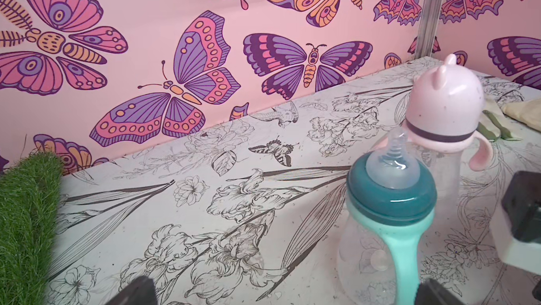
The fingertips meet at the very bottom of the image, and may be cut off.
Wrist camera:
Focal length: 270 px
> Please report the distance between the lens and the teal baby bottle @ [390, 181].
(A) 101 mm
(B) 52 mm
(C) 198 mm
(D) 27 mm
C
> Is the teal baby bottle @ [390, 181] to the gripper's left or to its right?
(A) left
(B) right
B
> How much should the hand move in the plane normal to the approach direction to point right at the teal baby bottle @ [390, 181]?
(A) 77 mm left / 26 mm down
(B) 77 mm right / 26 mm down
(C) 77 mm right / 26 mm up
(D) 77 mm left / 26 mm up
B
